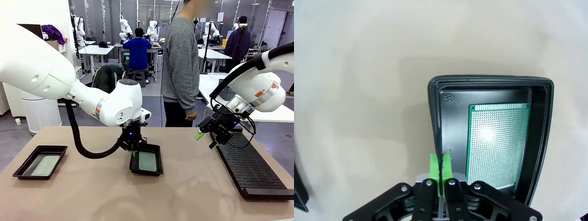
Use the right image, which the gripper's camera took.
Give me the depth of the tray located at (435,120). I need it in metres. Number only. 0.130
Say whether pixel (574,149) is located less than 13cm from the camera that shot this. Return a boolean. false
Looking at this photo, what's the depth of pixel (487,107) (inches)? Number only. 6.4
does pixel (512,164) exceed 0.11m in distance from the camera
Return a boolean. true
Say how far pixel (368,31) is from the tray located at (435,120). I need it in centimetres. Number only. 11.5
